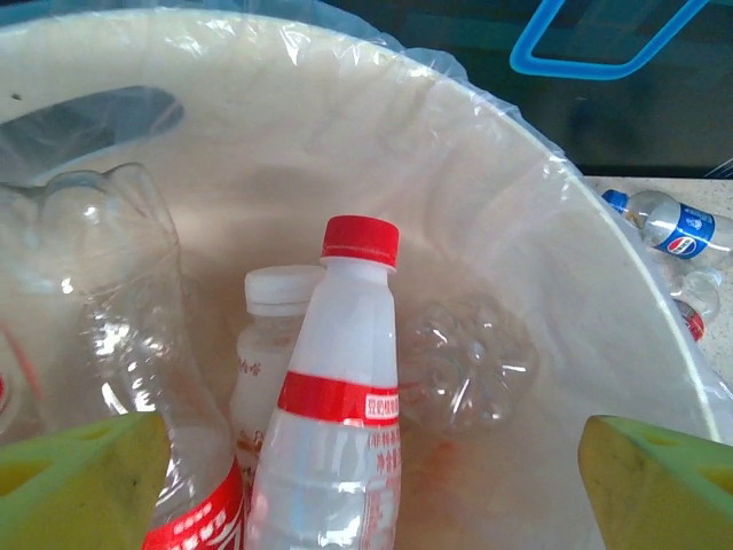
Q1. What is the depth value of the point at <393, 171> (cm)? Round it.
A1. 18

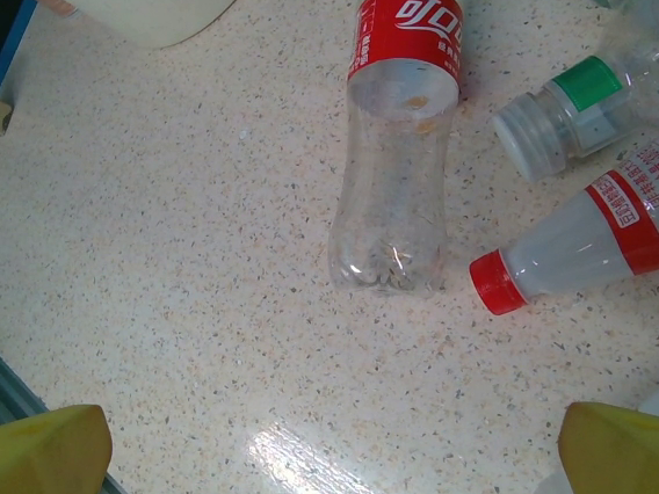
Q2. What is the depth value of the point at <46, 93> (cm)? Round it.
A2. 53

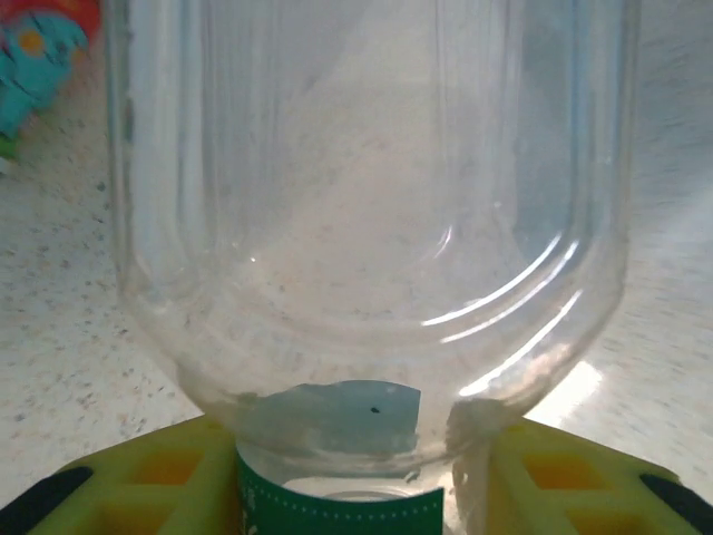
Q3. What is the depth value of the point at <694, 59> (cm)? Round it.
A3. 22

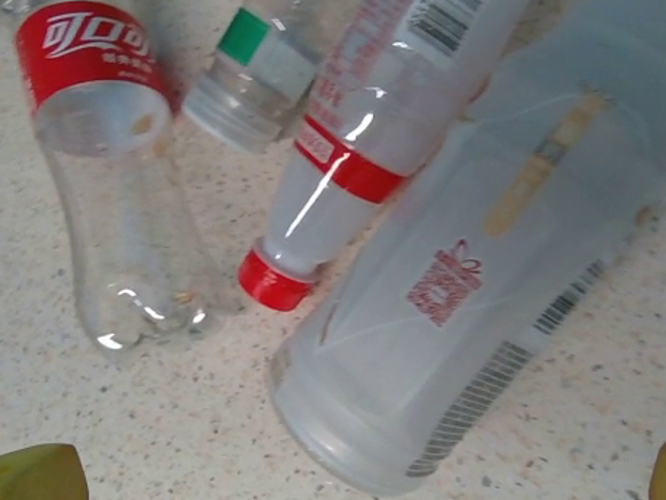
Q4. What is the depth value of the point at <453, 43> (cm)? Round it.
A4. 18

